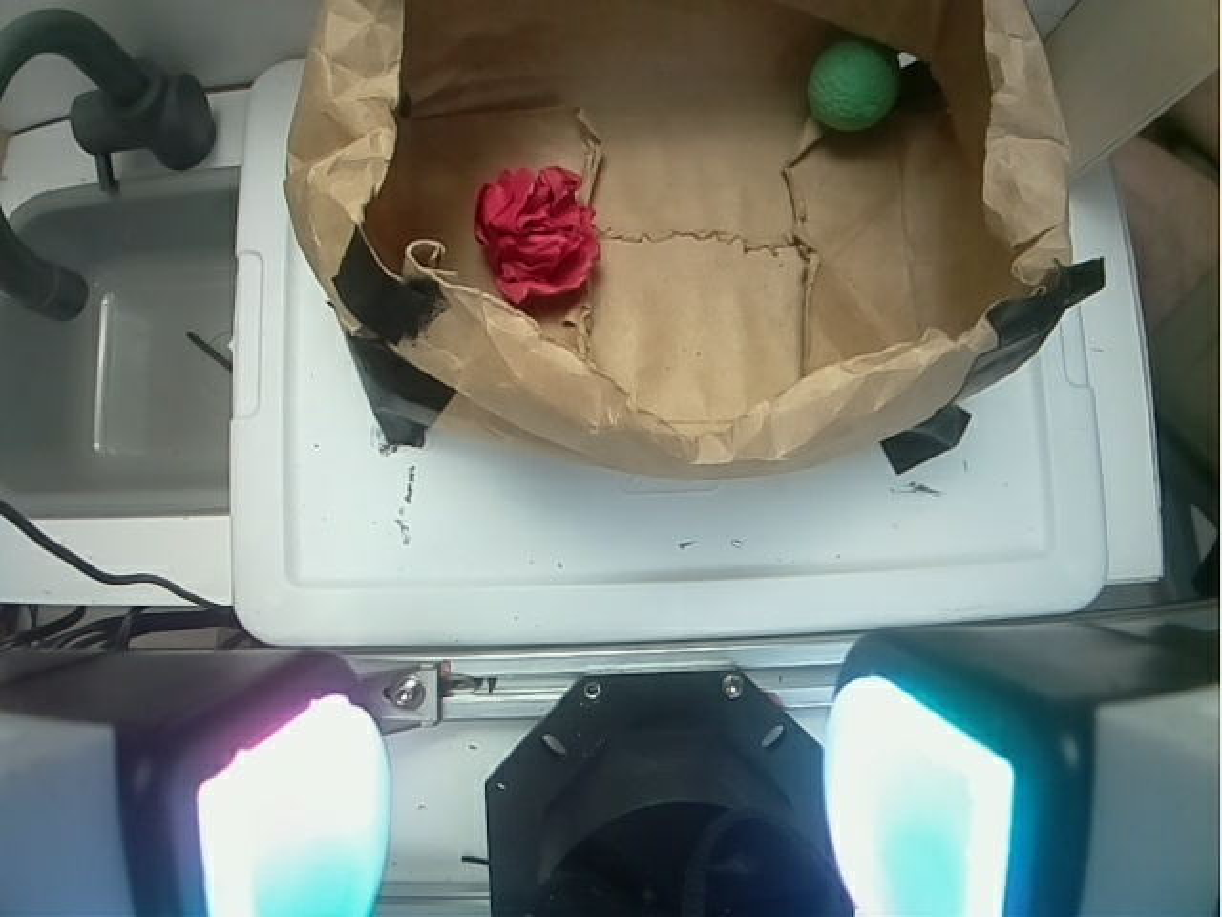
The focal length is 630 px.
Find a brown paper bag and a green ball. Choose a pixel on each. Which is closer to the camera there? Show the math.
Brown paper bag: pixel (783, 310), depth: about 29.7 cm
Green ball: pixel (854, 75), depth: about 26.2 cm
Compare the depths: 26.2 < 29.7
Closer to the camera: green ball
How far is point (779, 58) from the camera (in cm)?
28.9
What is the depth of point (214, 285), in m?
0.321
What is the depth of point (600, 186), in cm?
30.5
